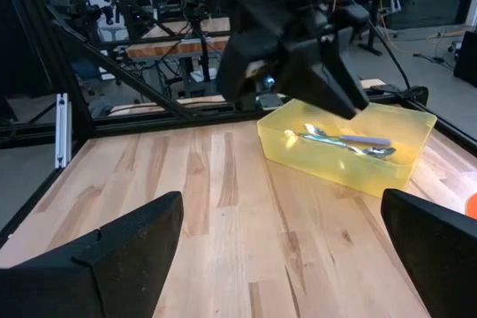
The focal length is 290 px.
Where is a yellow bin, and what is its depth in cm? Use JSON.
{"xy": [370, 175], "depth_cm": 40.3}
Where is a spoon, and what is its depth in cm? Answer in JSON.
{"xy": [313, 129], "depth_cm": 56.5}
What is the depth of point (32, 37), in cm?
52.0
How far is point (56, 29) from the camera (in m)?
0.52
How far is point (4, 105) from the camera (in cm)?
301.9
